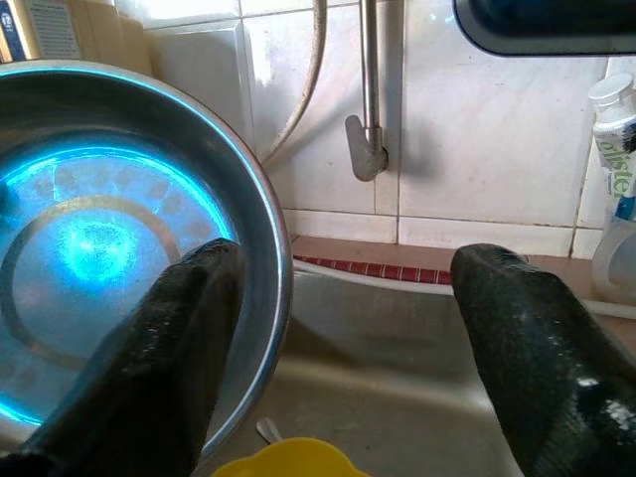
Question: Camera-to-surface at 402,42 range? Roughly is fine. Write numbers in words.
Answer: Forty-three centimetres

Question: Camera distance of the surface at 384,188? Roughly is fine. Write numbers in words.
Answer: Forty-nine centimetres

Question: Between the surface at 138,275 and the surface at 575,271, which is at greater depth?
Answer: The surface at 575,271

